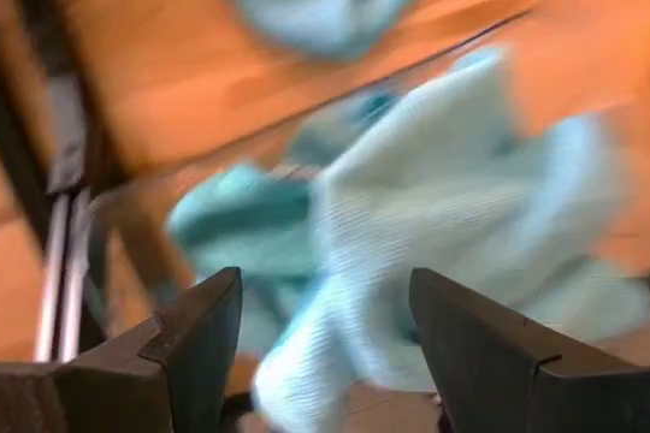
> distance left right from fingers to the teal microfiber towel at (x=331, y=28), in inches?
right: 0.5
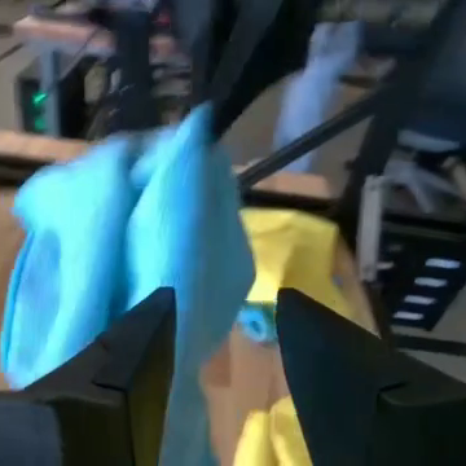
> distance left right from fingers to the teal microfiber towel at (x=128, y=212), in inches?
left: 1.4
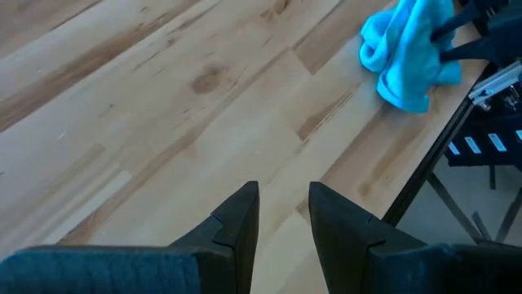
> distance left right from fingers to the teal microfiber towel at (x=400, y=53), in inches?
right: 6.0
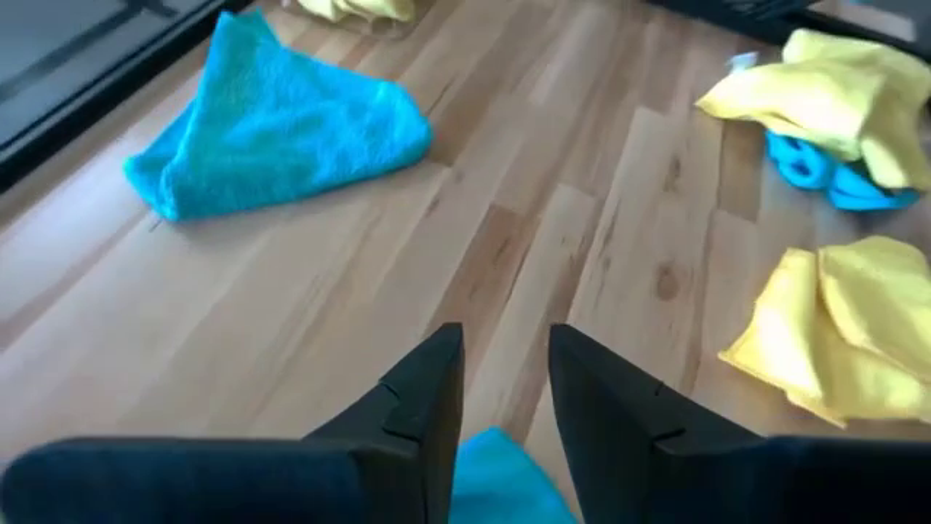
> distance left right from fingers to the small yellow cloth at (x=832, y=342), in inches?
right: 9.6
